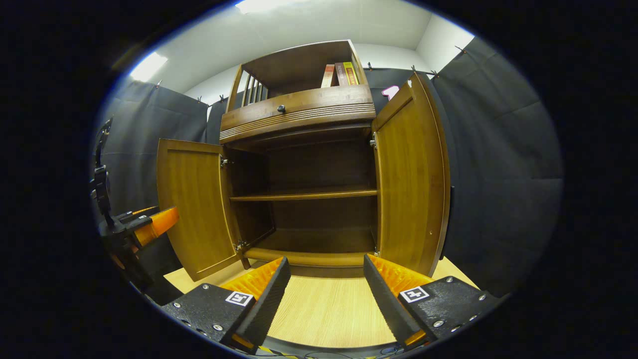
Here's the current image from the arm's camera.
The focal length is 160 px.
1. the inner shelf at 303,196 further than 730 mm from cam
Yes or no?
No
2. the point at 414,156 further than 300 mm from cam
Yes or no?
No
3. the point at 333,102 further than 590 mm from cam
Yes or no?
No
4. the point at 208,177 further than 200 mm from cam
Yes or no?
Yes
